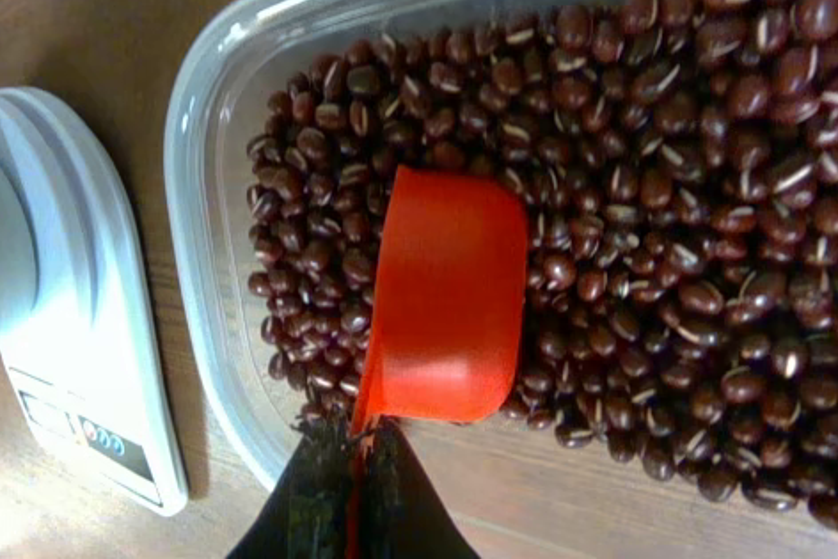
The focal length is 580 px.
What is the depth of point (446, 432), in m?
0.196
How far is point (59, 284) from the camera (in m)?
0.262
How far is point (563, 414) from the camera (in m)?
0.128
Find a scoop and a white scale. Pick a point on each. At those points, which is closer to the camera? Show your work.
Scoop: at (437, 373), depth: about 10.6 cm
White scale: at (79, 352), depth: about 28.6 cm
Depths: 10.6 < 28.6
Closer: scoop
